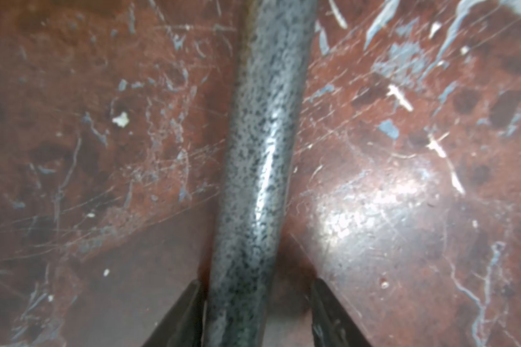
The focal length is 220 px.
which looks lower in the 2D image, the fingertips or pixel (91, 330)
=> In the 2D image, pixel (91, 330) appears lower than the fingertips.
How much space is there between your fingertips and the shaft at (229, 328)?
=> Around 2.2 centimeters, I'd say.
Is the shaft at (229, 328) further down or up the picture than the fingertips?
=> The shaft at (229, 328) is further down in the picture.
